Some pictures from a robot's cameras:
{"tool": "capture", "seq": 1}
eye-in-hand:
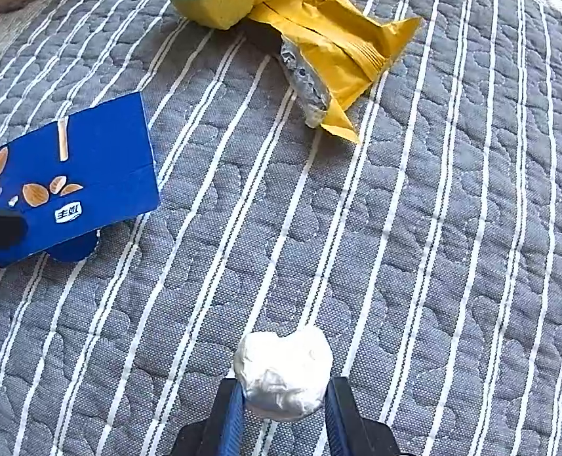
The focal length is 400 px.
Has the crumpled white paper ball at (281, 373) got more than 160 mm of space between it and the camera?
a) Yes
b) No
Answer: b) No
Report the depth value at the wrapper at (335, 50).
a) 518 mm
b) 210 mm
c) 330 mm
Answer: b) 210 mm
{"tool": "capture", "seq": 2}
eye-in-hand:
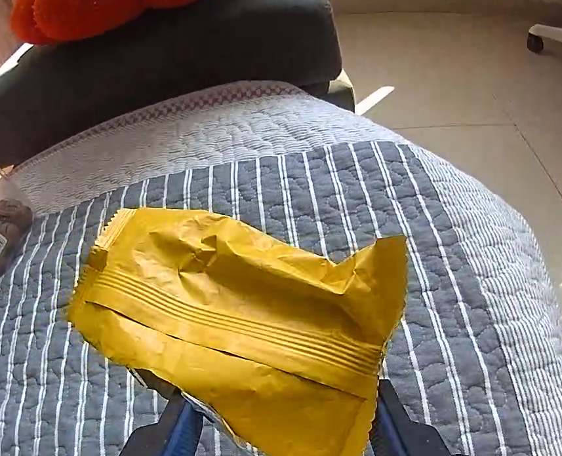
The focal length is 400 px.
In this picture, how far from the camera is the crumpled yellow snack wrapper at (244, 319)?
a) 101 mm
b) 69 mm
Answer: a) 101 mm
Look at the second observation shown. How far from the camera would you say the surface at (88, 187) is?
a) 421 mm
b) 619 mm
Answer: a) 421 mm
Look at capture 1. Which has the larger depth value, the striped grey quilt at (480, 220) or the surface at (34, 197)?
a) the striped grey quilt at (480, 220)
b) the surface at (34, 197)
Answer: a) the striped grey quilt at (480, 220)
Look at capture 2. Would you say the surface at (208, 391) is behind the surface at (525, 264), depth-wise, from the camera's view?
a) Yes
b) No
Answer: b) No
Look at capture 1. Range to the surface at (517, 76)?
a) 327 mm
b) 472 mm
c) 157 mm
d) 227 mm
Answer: d) 227 mm
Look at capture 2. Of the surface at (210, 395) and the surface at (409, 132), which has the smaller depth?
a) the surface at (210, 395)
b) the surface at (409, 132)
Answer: a) the surface at (210, 395)
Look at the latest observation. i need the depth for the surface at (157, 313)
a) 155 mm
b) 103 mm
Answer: b) 103 mm
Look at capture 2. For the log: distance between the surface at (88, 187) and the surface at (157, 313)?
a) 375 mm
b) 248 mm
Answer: a) 375 mm
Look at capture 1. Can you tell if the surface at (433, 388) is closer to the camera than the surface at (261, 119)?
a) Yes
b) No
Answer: a) Yes
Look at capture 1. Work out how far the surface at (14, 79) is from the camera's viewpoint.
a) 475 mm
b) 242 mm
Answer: b) 242 mm
